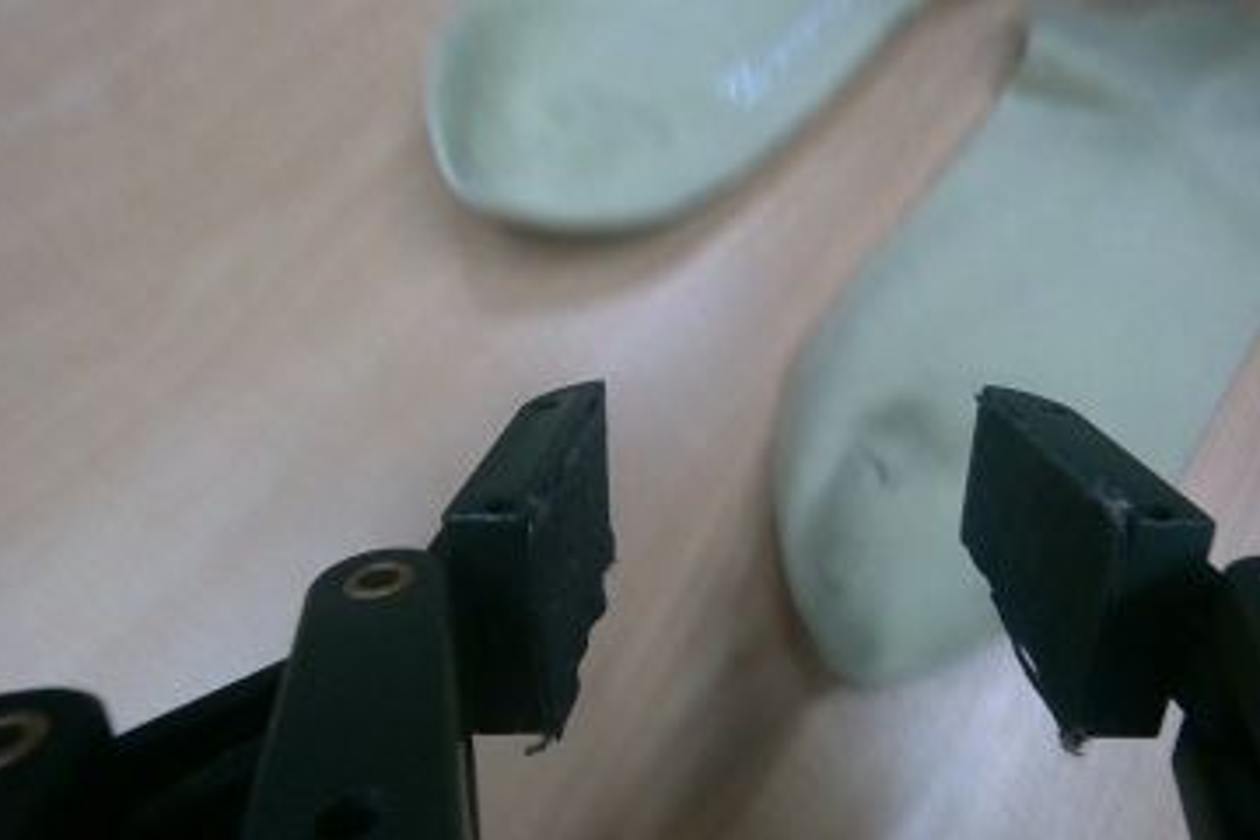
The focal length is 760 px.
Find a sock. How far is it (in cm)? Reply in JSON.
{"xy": [1167, 180], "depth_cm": 18.2}
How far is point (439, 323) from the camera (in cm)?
15.5
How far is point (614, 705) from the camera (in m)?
0.127
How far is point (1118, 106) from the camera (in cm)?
19.4
